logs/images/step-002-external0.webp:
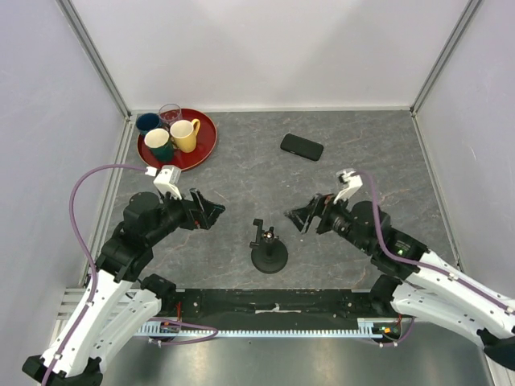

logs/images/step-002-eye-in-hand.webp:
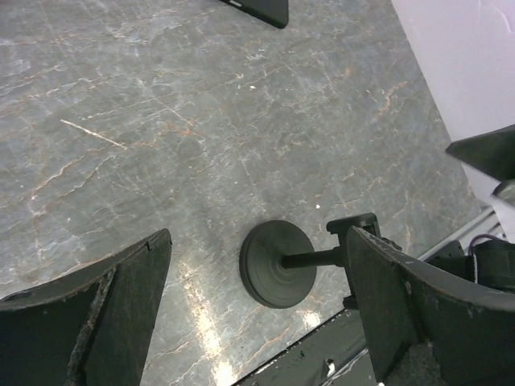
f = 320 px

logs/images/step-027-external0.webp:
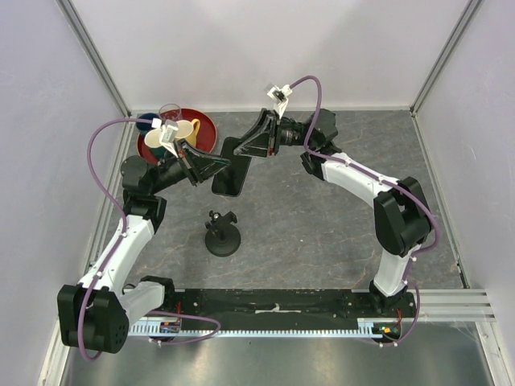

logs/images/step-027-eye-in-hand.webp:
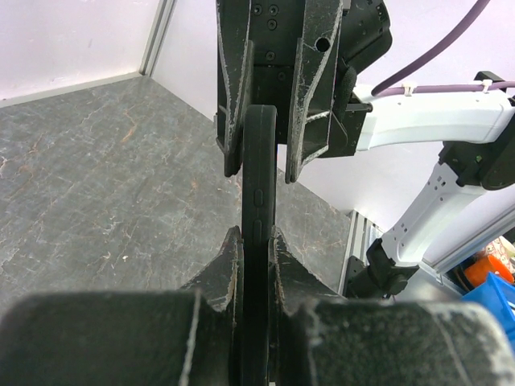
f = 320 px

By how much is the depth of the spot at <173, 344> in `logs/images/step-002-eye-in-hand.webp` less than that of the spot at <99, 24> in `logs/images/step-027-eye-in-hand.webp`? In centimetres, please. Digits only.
34.4

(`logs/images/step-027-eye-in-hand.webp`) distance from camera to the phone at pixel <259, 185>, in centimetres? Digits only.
12.6

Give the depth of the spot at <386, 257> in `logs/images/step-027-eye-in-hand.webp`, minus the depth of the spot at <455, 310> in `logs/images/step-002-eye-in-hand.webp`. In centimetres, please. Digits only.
50.3

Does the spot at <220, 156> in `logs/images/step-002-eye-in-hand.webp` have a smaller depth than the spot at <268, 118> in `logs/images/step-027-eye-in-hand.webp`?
No

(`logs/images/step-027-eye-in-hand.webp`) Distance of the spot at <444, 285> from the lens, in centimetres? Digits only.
85.4

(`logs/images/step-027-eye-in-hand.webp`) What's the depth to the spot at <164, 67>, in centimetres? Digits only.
89.7

